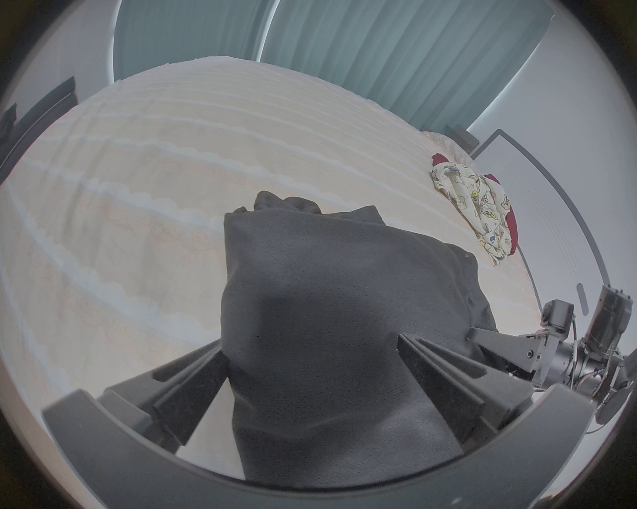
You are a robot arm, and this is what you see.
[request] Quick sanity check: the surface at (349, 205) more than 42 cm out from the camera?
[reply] no
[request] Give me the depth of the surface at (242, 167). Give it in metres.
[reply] I'd say 0.159 m.
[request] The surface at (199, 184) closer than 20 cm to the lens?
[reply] yes
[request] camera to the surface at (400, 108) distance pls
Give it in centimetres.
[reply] I'd say 102.7 cm.
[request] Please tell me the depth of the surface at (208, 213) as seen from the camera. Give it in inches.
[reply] 4.8 in from the camera.
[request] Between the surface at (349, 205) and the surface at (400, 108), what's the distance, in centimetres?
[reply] Somewhere around 153.1 cm.
